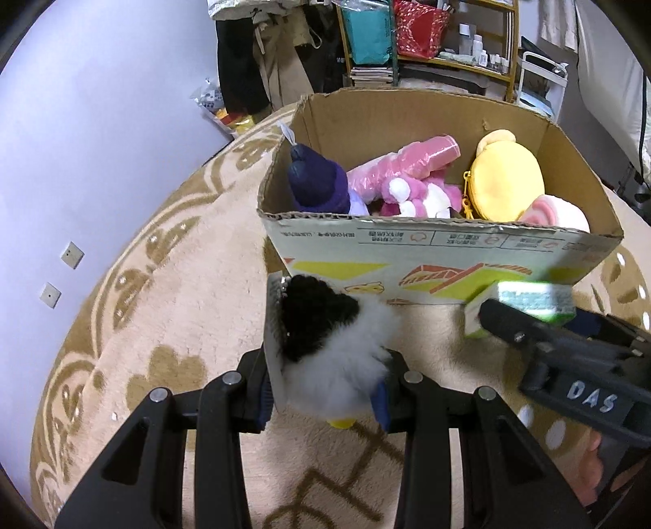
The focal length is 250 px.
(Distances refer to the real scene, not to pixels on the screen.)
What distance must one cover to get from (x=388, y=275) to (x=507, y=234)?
75 millimetres

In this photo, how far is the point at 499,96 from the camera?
0.652 m

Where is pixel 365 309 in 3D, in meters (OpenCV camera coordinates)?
(0.018, 0.018, 0.101)

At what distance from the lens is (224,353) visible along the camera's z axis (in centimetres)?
19.2

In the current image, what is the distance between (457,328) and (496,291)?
0.058 m

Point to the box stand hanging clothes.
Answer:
(252, 53)

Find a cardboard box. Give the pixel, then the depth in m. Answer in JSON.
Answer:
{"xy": [427, 252], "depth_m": 0.121}

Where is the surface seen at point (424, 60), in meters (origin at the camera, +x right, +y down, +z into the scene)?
(0.389, -0.782, 0.659)

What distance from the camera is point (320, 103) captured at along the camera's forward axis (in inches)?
7.29

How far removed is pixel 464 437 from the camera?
0.058 meters

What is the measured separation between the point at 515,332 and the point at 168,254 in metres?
0.323

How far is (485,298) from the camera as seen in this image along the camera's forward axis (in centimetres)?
14.0

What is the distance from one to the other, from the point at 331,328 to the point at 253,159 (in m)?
0.352

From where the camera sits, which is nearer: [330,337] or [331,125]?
[330,337]

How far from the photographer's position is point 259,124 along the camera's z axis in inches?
18.10

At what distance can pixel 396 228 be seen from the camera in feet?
0.351

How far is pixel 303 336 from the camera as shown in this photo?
8.9 cm

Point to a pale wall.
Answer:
(81, 121)

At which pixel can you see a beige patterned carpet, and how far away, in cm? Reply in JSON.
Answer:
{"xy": [171, 309], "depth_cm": 22.2}

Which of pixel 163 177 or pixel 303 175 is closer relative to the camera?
pixel 303 175

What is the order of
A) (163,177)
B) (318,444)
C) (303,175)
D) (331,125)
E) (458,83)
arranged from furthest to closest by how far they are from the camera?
(163,177)
(458,83)
(331,125)
(318,444)
(303,175)

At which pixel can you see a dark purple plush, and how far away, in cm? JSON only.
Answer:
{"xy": [317, 183], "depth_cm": 12.8}
